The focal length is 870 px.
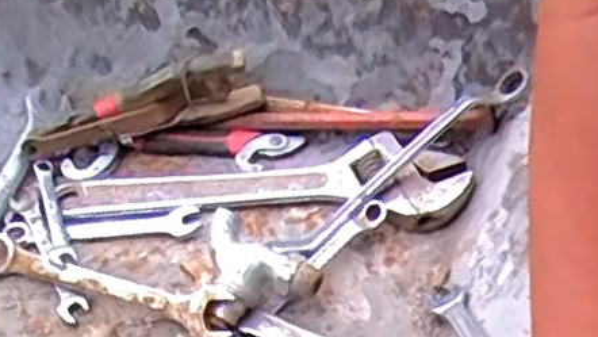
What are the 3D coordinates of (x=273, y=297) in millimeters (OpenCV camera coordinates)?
(-15, 77, 525)

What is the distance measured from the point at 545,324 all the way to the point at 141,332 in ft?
1.11

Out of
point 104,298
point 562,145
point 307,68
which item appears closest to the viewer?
point 562,145

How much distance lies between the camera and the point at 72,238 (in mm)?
593

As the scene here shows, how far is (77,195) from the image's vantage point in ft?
2.02

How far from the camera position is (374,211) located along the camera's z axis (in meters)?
0.56

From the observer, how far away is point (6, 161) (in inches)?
24.49

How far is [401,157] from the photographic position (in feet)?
1.87

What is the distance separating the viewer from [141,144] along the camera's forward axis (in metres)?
0.63

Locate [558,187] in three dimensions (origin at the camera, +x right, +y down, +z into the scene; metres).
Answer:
(0.075, 0.005, 0.249)

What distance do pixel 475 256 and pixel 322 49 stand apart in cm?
18.1

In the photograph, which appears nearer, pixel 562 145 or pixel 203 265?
pixel 562 145

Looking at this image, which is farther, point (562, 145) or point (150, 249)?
point (150, 249)

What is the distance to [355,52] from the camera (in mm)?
599

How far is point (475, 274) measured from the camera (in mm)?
526

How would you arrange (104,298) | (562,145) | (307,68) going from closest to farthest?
1. (562,145)
2. (104,298)
3. (307,68)

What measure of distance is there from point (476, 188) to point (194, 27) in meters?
0.23

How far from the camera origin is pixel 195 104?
613mm

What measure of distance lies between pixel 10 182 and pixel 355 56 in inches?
10.22

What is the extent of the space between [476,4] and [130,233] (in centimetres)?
27.5

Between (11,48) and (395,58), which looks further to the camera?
(11,48)

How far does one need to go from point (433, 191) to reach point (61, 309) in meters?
0.25

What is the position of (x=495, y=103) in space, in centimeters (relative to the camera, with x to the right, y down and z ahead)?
(13.0, -4.3, 57.3)
